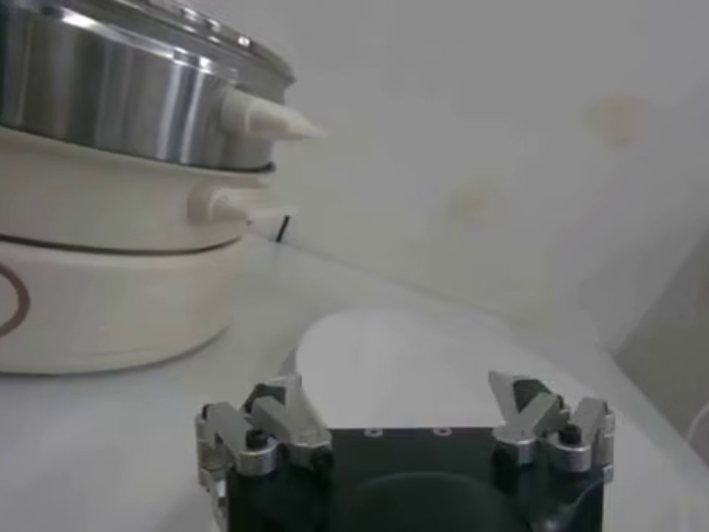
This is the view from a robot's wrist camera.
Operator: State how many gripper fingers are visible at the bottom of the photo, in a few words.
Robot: Two fingers
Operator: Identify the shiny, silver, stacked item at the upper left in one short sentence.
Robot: It is the metal top tier of a stacked cooking pot or steamer.
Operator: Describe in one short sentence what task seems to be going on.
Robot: A gripper is reaching toward a rounded white object on a white surface.
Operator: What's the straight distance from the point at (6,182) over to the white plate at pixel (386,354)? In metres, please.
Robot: 0.309
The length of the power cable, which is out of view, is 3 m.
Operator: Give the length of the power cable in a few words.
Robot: 3 m
